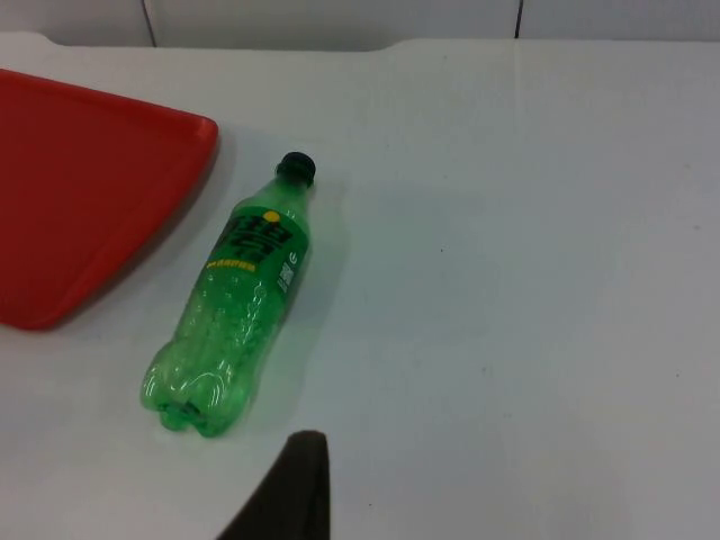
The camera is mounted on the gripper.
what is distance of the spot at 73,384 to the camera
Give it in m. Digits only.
0.463
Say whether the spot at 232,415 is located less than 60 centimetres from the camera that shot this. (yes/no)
Yes.
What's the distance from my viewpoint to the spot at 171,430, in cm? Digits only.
42.6
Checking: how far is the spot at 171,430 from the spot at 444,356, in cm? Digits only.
18.3
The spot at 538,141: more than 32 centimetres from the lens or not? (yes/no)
Yes.
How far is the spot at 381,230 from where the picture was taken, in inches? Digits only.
21.6
